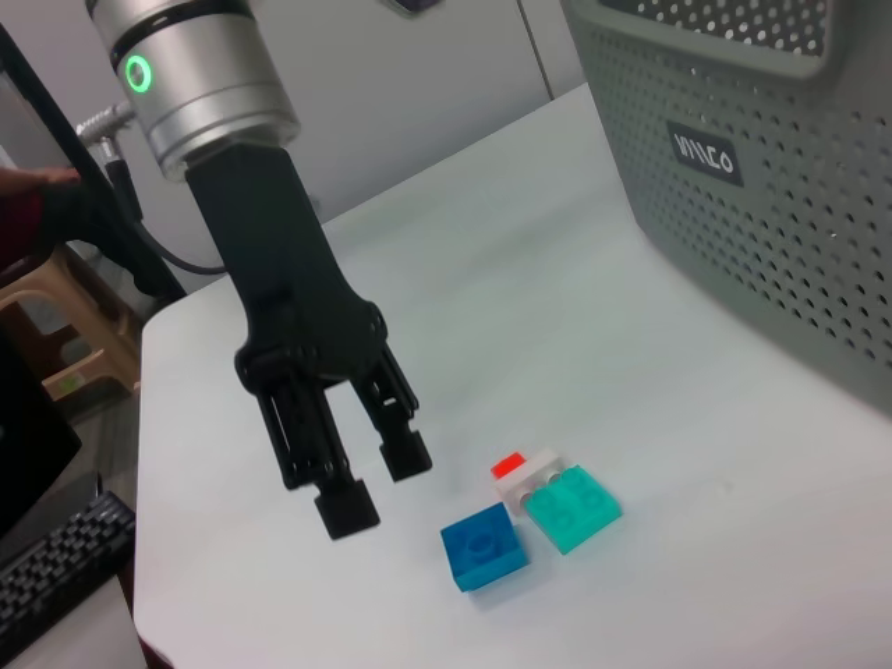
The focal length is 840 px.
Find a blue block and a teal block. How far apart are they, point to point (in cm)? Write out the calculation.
Blue block: at (484, 551), depth ≈ 36.2 cm
Teal block: at (572, 508), depth ≈ 36.3 cm
Gap in the image plane ≈ 4.2 cm
Depth gap = 36.3 - 36.2 = 0.1 cm
Distance = √(gap in the image plane² + depth gap²) = √(4.2² + 0.1²) = 4.2 cm
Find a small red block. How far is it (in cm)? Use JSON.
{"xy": [516, 459], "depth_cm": 39.5}
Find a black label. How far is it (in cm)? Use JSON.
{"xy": [704, 152], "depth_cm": 36.3}
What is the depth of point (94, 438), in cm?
231.0
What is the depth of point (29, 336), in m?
2.56
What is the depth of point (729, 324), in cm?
43.3
